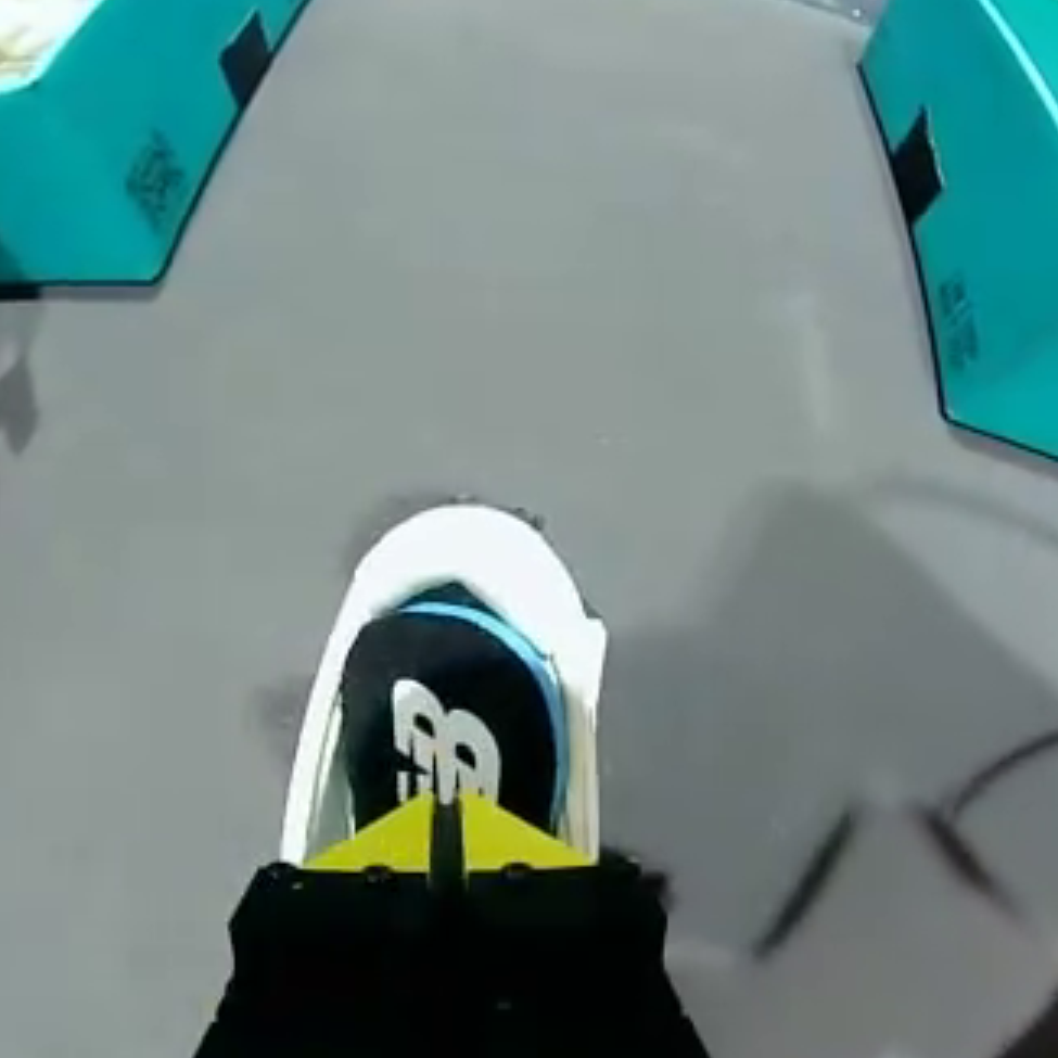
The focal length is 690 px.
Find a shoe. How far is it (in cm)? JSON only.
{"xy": [467, 652], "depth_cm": 15.5}
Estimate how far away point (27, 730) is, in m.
0.258
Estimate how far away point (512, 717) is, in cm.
15.5
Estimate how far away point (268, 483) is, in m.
0.280
